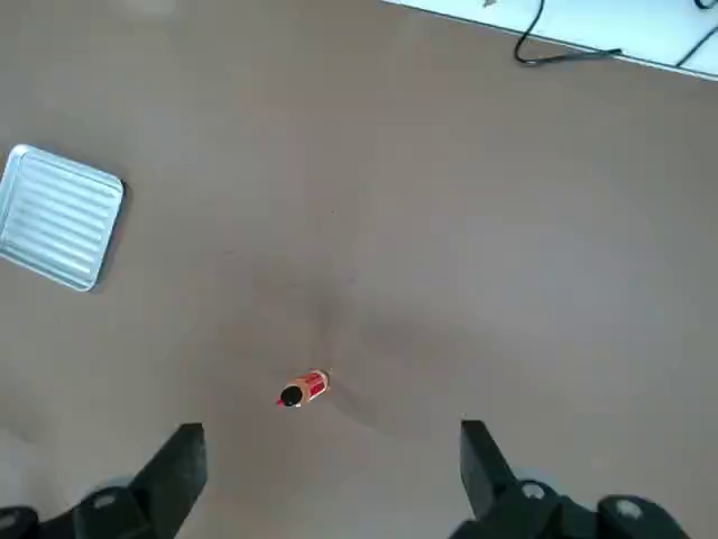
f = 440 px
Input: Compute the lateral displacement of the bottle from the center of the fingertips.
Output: Left by 5.9 centimeters
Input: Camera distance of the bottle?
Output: Around 54.3 centimeters
